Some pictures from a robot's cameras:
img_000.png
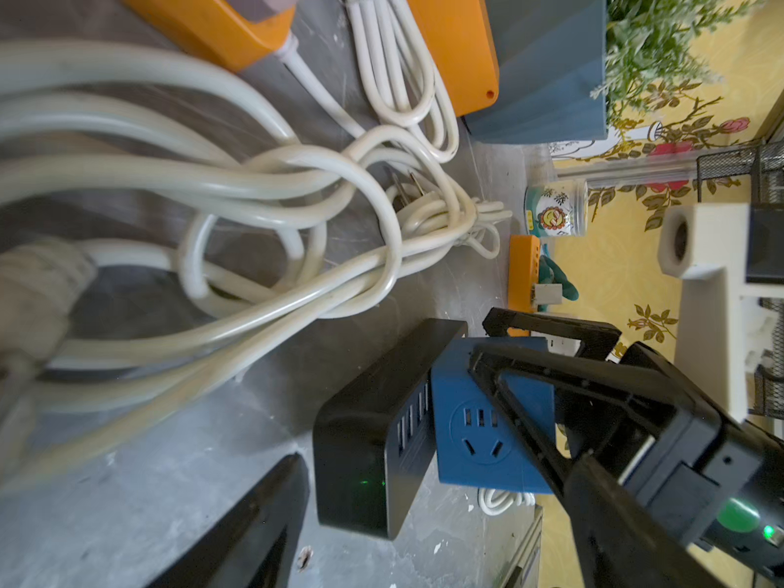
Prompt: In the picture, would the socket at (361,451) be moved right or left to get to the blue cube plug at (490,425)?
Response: right

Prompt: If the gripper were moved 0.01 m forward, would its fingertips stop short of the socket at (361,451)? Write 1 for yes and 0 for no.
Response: 1

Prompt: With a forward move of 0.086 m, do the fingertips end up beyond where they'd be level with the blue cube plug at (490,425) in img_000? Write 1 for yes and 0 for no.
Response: 1

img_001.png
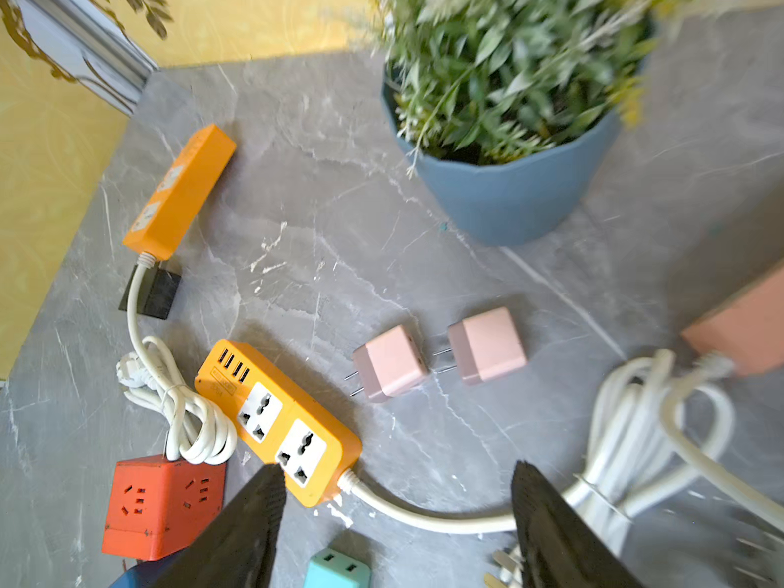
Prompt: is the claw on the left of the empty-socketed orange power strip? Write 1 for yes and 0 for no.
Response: 0

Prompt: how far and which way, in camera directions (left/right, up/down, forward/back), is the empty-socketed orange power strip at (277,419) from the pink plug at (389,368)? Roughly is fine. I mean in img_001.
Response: 0.09 m left, 0.04 m down and 0.02 m forward

